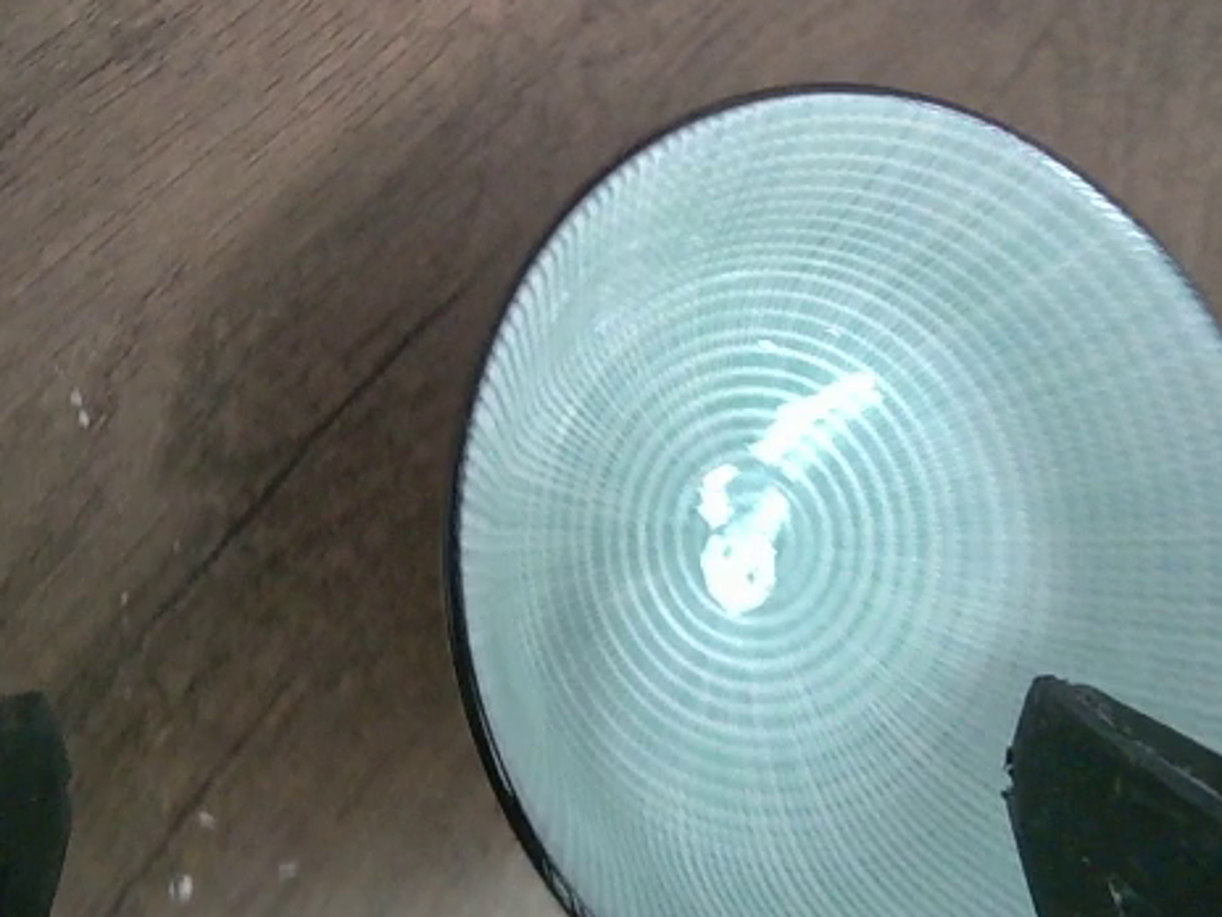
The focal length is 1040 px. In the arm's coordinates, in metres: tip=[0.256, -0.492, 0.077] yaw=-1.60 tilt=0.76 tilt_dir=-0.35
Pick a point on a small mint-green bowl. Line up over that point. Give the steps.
Small mint-green bowl: pixel (865, 554)
Going straight down, the gripper lands at: (526, 748)
Gap right in the image ≈ 0.066 m
Gap up in the image ≈ 0.024 m
Image right, in the arm's axes = (cos(yaw), sin(yaw)) = (cos(-1.60), sin(-1.60)) = (-0.029, -1.000)
Image up, in the arm's axes = (-sin(yaw), cos(yaw)) = (1.000, -0.029)
Move = gap right × image right + gap up × image up = 0.066 × (-0.029, -1.000) + 0.024 × (1.000, -0.029) = (0.022, -0.067) m
Goal = tip + move = (0.256, -0.492) + (0.022, -0.067) = (0.278, -0.559) m
Distance to move = √(0.022² + (-0.067)²) = 0.071 m
Already lined up (within 0.02 m)? 0.071 ≥ 0.02, so no
